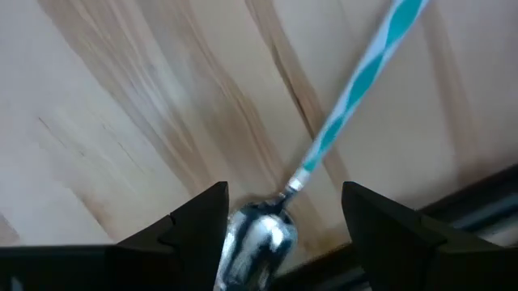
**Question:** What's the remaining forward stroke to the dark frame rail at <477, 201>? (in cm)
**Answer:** That'd be 3.6 cm.

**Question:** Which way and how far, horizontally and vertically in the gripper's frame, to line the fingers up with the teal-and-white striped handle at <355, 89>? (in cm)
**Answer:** Go 4.0 cm right and 3.7 cm up.

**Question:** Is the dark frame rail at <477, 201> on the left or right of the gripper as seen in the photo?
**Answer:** Right for the dark frame rail at <477, 201>.

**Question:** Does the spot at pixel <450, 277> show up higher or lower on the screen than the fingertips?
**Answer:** The spot at pixel <450, 277> is lower in the photo.

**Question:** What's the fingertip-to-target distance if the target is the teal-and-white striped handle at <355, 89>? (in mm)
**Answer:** Estimated at 71 mm.

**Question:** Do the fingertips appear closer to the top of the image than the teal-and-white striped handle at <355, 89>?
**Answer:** No.

